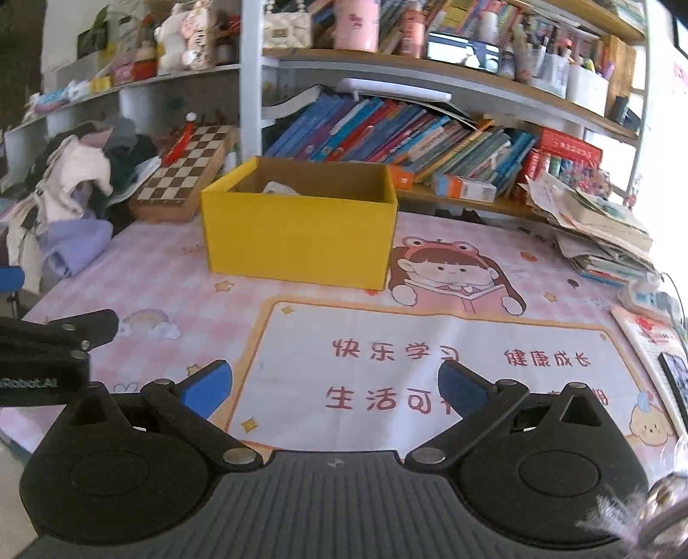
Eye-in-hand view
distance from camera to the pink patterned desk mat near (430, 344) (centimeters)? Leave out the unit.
34

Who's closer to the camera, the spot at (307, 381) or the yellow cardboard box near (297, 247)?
spot at (307, 381)

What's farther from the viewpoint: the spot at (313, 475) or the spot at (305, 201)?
spot at (305, 201)

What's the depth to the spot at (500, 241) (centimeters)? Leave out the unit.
59

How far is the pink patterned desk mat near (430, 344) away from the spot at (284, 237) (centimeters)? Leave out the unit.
21

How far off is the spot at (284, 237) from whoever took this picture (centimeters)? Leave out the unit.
38

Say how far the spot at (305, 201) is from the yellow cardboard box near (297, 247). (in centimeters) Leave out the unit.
6

